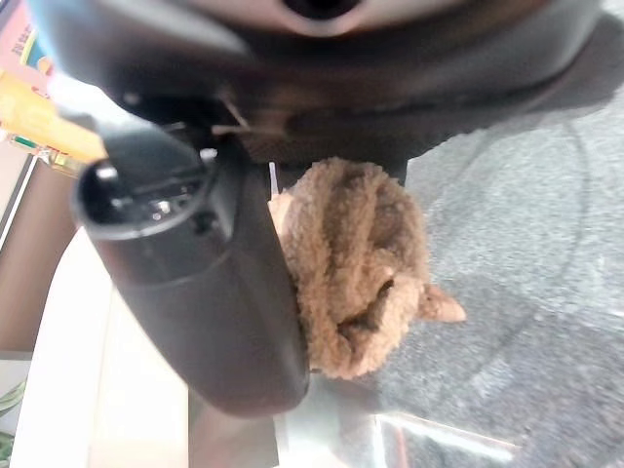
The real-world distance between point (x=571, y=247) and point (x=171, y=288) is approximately 0.49 m.
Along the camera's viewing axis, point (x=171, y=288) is 0.05 m out.
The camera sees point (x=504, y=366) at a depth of 0.40 m.
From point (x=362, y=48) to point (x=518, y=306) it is 0.47 m.
